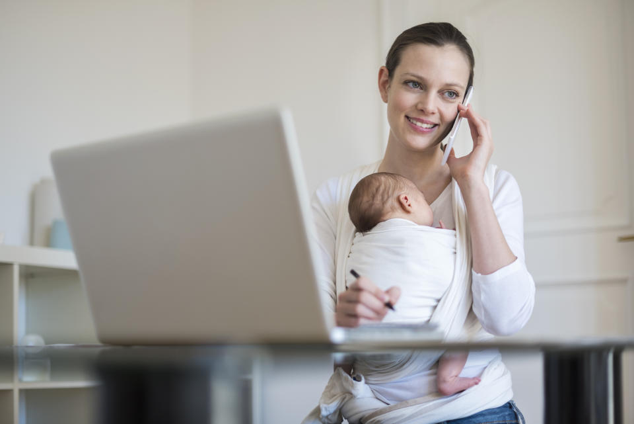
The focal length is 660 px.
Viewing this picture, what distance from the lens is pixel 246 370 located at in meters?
0.58

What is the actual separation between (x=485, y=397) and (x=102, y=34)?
2.97 m

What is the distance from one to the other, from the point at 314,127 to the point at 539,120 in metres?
1.18

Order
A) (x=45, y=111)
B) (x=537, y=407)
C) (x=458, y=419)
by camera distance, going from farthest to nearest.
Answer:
(x=45, y=111), (x=537, y=407), (x=458, y=419)

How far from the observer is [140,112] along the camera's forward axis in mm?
3586

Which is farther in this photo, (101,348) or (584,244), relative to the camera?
(584,244)

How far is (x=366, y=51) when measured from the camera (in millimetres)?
3287

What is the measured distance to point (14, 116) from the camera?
288cm

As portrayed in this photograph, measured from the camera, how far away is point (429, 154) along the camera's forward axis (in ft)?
4.69

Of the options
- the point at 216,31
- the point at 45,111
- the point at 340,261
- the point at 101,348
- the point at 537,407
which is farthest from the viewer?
the point at 216,31

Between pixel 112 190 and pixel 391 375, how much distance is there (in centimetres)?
58

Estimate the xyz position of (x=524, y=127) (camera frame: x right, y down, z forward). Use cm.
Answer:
(86, -35, 273)

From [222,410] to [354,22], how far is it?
2996 mm

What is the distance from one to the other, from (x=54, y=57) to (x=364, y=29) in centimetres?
150

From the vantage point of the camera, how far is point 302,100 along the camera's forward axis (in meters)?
3.51

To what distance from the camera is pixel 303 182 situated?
680mm

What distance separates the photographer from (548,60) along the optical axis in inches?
105

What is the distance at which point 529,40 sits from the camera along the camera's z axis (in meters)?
2.74

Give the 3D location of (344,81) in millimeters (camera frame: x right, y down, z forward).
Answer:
(139, -659, 3352)

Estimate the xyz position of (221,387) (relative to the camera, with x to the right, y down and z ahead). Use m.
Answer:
(-0.08, 0.16, 0.59)

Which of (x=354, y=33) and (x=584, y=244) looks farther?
(x=354, y=33)

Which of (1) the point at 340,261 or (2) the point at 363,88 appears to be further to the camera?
(2) the point at 363,88

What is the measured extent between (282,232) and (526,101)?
7.51 feet
